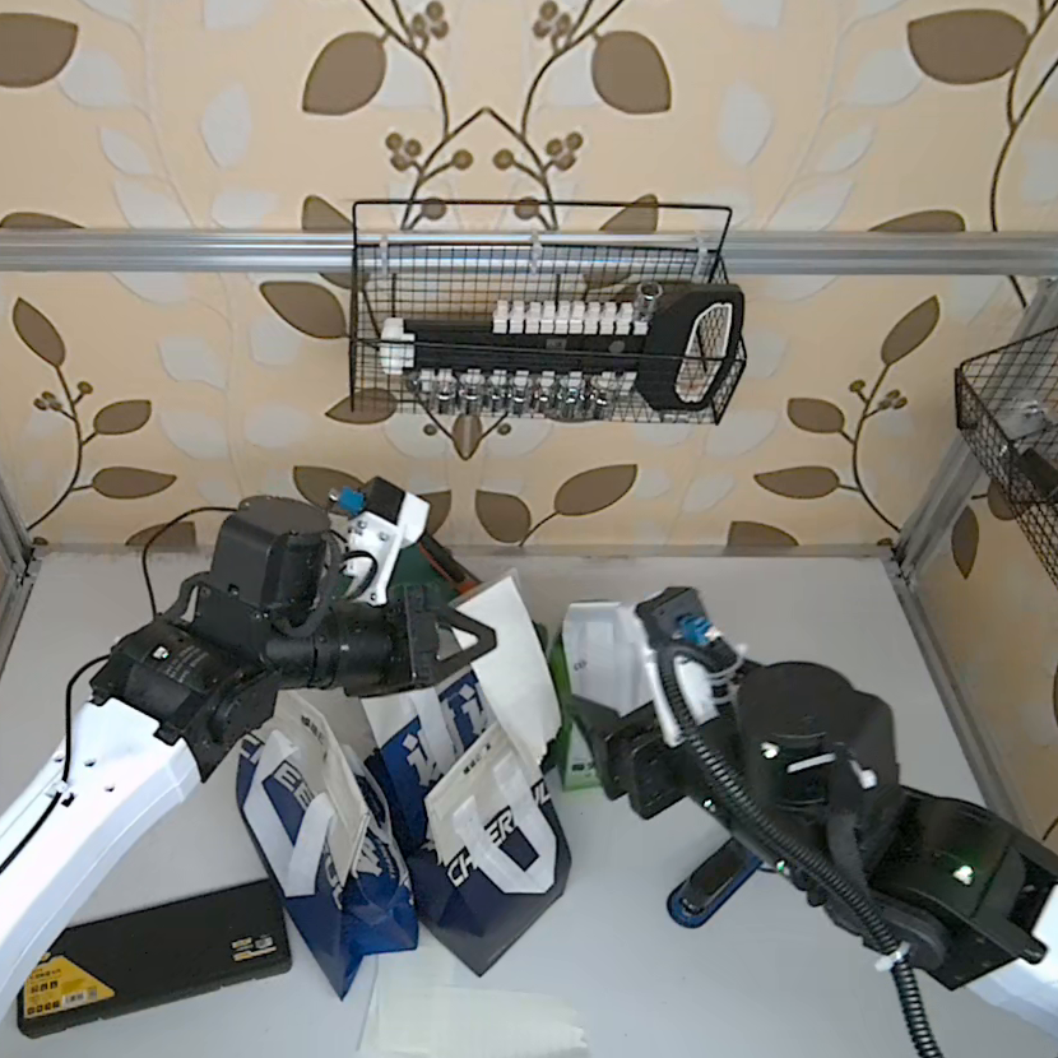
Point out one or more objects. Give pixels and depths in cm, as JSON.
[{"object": "blue stapler", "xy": [694, 903], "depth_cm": 90.9}]
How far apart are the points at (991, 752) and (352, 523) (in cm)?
87.1
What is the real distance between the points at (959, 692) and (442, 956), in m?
0.734
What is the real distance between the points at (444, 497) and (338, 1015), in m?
0.639
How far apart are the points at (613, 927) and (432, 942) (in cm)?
17.7
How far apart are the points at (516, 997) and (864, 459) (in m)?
0.776
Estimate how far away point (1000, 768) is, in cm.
108.5
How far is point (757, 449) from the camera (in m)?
1.137
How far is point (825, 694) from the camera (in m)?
0.467
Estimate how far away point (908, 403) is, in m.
1.092
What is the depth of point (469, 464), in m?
1.162
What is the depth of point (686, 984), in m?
0.891
